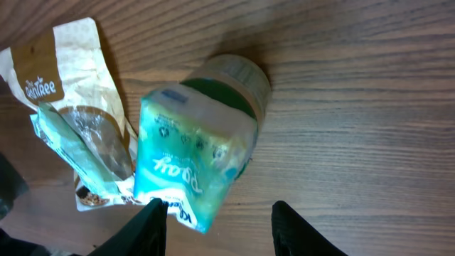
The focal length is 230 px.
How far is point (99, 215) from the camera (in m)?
0.419
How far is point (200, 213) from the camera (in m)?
0.118
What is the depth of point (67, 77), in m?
0.211
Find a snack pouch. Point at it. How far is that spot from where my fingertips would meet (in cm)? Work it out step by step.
Where the fingertips would meet: pixel (225, 211), depth ≈ 9.5 cm
Snack pouch: pixel (197, 134), depth ≈ 9.3 cm
Forward = object depth - fingertip depth = 9.3 - 9.5 = -0.2 cm
Right of the fingertips ≈ -1.1 cm
Down from the fingertips ≈ -3.2 cm
Straight-line distance = √(forward² + right² + down²) = √((-0.2)² + (-1.1)² + (-3.2)²) = 3.4 cm
